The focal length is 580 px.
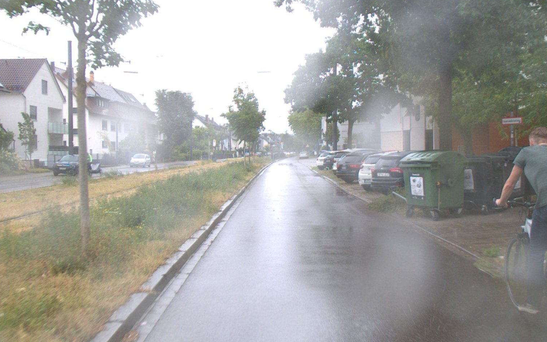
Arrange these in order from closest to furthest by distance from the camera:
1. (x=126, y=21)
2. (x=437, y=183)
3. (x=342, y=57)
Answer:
(x=126, y=21), (x=437, y=183), (x=342, y=57)

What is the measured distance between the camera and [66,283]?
6581 mm

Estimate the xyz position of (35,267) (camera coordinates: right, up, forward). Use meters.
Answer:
(-3.09, -1.20, 7.72)

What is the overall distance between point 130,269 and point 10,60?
2433 inches

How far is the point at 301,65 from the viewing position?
43.6m

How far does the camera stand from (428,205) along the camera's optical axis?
12.9 metres

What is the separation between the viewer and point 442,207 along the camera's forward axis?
12741 mm

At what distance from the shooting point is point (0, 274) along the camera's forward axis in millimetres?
7476

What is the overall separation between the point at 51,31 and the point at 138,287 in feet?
9.59

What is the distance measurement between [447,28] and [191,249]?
376 inches

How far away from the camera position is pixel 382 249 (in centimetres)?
916

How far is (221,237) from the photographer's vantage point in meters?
10.7

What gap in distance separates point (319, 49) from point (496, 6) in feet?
95.0

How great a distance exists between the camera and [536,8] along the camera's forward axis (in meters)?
8.51

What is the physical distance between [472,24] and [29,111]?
5306 centimetres

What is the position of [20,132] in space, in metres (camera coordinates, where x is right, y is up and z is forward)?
(-24.58, 3.61, 57.23)

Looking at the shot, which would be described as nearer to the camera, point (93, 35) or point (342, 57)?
point (93, 35)

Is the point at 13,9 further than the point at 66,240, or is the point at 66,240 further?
the point at 66,240

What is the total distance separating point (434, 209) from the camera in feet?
42.0

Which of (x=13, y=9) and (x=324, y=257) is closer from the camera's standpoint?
(x=13, y=9)

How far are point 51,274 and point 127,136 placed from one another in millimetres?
73450

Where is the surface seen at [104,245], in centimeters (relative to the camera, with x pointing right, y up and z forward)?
(-217, -91, 758)

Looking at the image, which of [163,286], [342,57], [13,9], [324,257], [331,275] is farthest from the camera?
[342,57]
